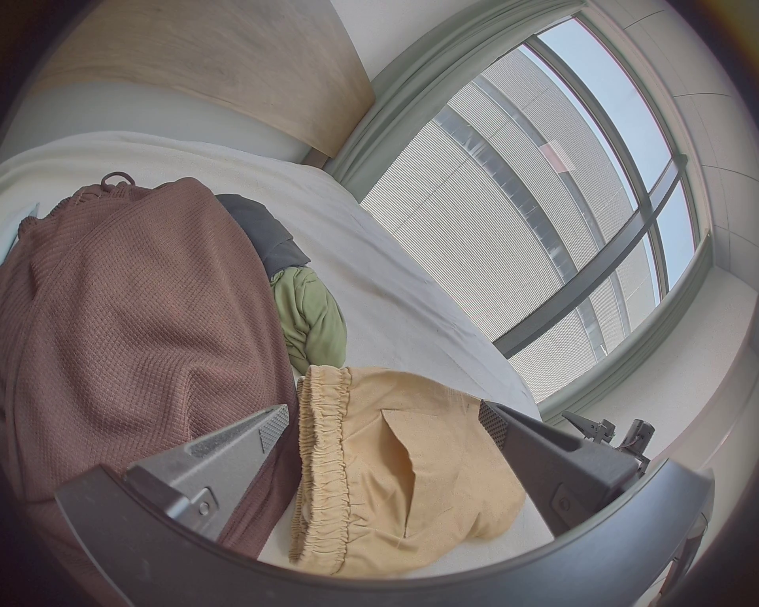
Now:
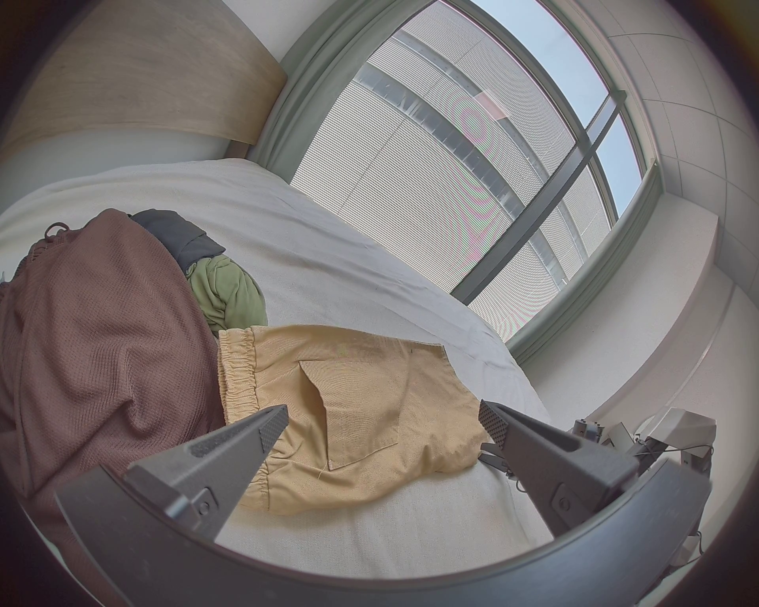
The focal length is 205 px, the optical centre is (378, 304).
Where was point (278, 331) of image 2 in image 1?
[373, 376]
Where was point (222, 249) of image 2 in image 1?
[307, 260]
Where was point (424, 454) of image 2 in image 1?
[476, 521]
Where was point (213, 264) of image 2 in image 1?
[302, 278]
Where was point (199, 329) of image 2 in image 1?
[276, 352]
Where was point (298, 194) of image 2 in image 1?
[368, 216]
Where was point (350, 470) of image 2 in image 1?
[419, 536]
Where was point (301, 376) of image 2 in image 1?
[382, 427]
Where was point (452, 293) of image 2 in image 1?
[494, 344]
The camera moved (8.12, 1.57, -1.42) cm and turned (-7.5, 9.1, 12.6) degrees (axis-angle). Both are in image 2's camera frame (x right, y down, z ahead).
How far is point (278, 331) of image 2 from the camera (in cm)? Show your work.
Match in image 1: (373, 376)
Lens distortion: too large to triangulate
Depth by eye ≈ 19.6 cm
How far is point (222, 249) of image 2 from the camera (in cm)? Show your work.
Match in image 1: (307, 260)
Lens distortion: too large to triangulate
Depth by eye ≈ 24.8 cm
